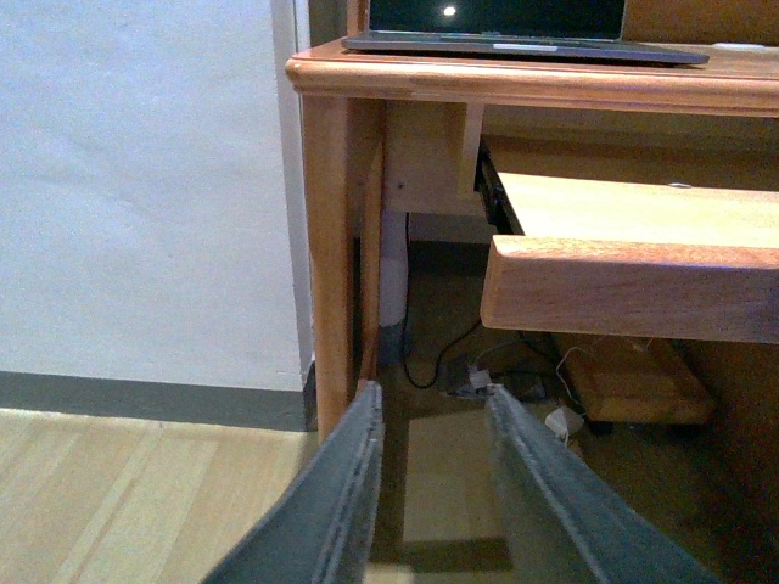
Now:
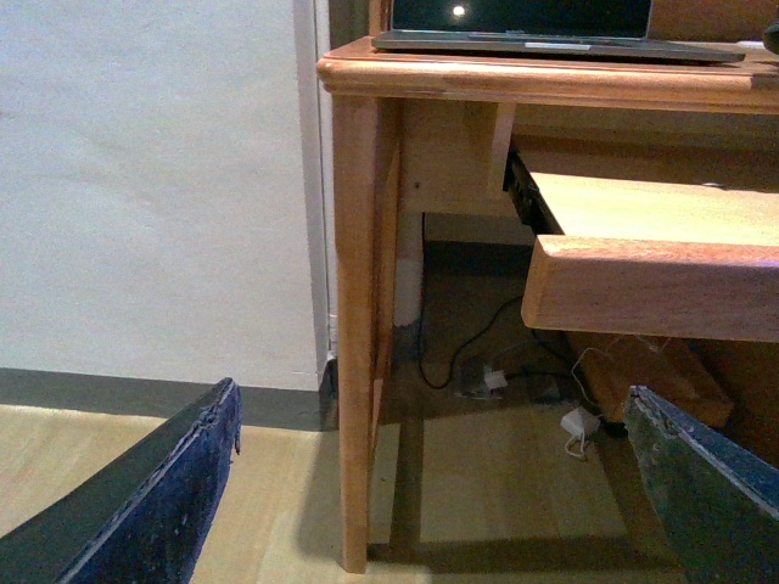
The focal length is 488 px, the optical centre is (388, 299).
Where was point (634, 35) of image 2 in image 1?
[608, 37]
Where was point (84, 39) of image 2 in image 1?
[60, 38]
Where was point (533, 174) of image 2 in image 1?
[501, 174]
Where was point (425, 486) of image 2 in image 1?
[409, 485]
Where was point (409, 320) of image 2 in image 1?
[395, 320]
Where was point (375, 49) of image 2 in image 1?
[346, 50]
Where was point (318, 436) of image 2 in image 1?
[303, 436]
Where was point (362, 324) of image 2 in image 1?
[337, 324]
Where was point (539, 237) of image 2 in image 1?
[494, 238]
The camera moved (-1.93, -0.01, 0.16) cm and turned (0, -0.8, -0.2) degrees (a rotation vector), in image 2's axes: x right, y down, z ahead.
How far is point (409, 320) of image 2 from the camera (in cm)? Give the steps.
Match in image 1: (395, 320)
Lens distortion: small
Corrected for the turn = (395, 320) rotated by (0, 0.8, 0.2) degrees = (402, 320)
Disparity in x = 402 - 409 = -7 px, too small to triangulate
Estimated depth ≈ 114.6 cm
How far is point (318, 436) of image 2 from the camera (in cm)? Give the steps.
Match in image 1: (303, 436)
Lens distortion: small
Corrected for the turn = (303, 436) rotated by (0, 0.8, 0.2) degrees = (310, 435)
Disparity in x = 310 - 318 = -8 px, too small to triangulate
Estimated depth ≈ 101.3 cm
